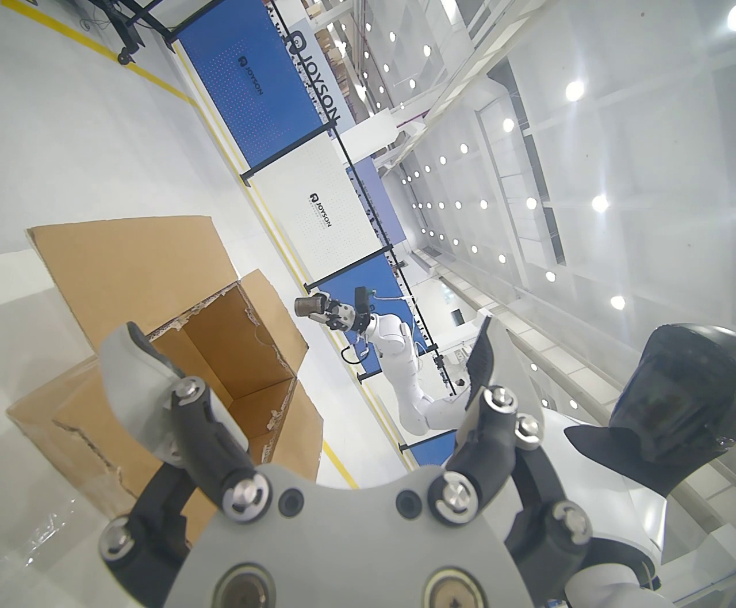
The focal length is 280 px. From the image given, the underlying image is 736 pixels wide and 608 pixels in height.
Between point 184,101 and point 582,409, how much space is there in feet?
25.406

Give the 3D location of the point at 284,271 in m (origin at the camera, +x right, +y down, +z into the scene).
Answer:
(-0.744, -0.414, 3.034)

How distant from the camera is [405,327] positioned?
803 millimetres

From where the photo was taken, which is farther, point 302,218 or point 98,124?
point 302,218

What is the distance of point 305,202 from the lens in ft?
9.780

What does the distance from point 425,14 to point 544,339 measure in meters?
7.456

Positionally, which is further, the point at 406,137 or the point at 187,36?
the point at 406,137

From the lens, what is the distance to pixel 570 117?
4.112 metres

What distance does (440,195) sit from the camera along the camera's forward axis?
8.068 meters

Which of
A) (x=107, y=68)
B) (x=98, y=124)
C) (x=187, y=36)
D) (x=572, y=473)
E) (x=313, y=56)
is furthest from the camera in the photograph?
(x=313, y=56)

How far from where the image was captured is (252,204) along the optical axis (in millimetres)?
2915

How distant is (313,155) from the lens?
2.799 metres

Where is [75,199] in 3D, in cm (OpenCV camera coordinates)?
(-114.1, -45.1, 105.3)

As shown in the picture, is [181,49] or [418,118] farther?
[418,118]

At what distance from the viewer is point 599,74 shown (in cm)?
343.9

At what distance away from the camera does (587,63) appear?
3.508 meters

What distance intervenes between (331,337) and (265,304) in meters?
2.961

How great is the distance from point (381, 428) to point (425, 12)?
7.621 meters

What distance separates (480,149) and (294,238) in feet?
17.766

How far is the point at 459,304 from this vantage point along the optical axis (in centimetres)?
781.7

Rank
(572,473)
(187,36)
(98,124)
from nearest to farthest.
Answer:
(572,473)
(98,124)
(187,36)

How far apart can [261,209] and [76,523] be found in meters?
3.174

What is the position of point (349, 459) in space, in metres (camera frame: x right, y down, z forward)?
(-0.025, 1.398, 2.546)
